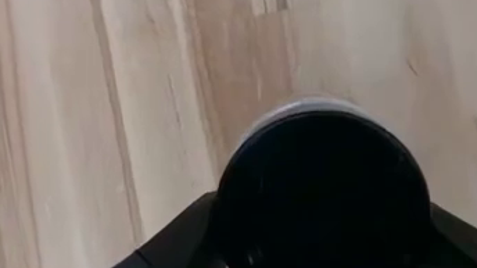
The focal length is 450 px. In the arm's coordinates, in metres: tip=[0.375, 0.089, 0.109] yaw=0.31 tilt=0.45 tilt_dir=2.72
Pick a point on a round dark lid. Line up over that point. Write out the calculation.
Round dark lid: at (322, 221)
Going straight down, the gripper lands at: (319, 218)
Offset right in the picture ~ 0.005 m
Offset up in the picture ~ 0.004 m
Picture right, in the arm's axes = (cos(yaw), sin(yaw)) = (cos(0.31), sin(0.31)) = (0.952, 0.305)
Picture up, in the arm's axes = (-sin(yaw), cos(yaw)) = (-0.305, 0.952)
Move = offset right * picture right + offset up * picture up = 0.005 * (0.952, 0.305) + 0.004 * (-0.305, 0.952) = (0.004, 0.005) m
Target = tip + move = (0.375, 0.089) + (0.004, 0.005) = (0.379, 0.094) m
Distance to move = sqrt(0.004**2 + 0.005**2) = 0.006 m
Lined up to begin with (within 0.02 m)? 0.006 < 0.02, so yes
